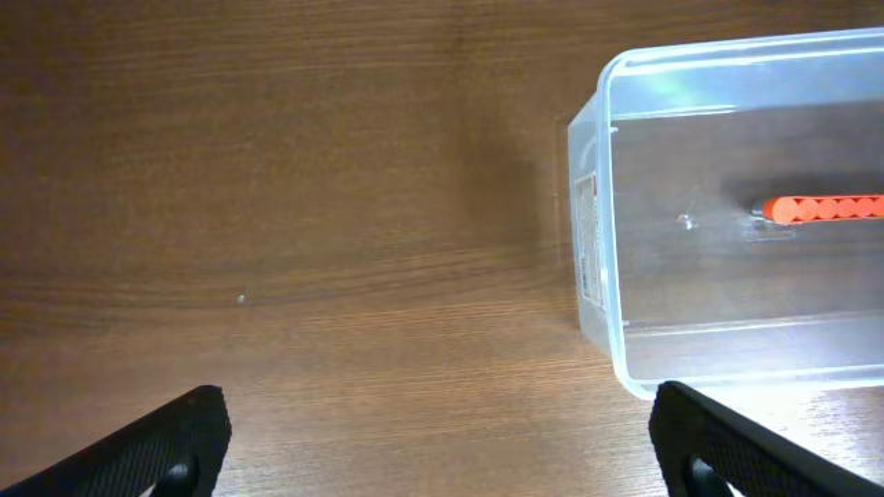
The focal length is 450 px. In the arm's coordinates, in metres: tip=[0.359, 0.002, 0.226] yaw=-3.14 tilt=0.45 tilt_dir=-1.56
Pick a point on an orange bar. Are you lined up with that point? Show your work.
Orange bar: pixel (826, 209)
Going straight down, the gripper lands at: (443, 295)
Gap right in the picture: about 0.264 m
Gap up in the picture: about 0.065 m
Picture right, in the arm's axes = (cos(yaw), sin(yaw)) = (cos(-3.14), sin(-3.14)) = (-1.000, -0.002)
Picture up, in the arm's axes = (-sin(yaw), cos(yaw)) = (0.002, -1.000)
Move = gap right * picture right + gap up * picture up = 0.264 * (-1.000, -0.002) + 0.065 * (0.002, -1.000) = (-0.264, -0.066) m
Goal = tip + move = (0.359, 0.002) + (-0.264, -0.066) = (0.095, -0.064) m
Length of the move = sqrt((-0.264)^2 + (-0.066)^2) = 0.272 m
Lined up (within 0.02 m)? 0.272 >= 0.02, so no
